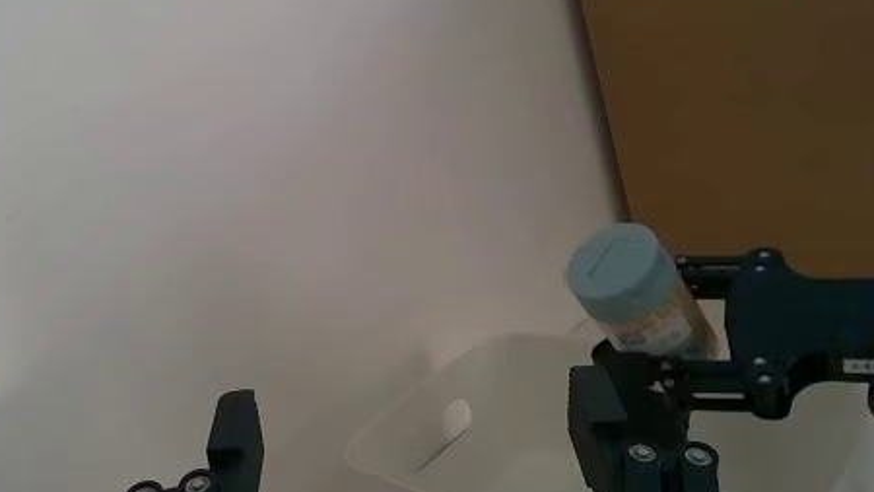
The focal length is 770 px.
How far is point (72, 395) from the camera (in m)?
0.48
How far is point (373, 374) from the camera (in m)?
0.65
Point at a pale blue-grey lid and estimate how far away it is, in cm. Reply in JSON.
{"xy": [622, 275], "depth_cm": 37.7}
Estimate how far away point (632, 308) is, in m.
0.38
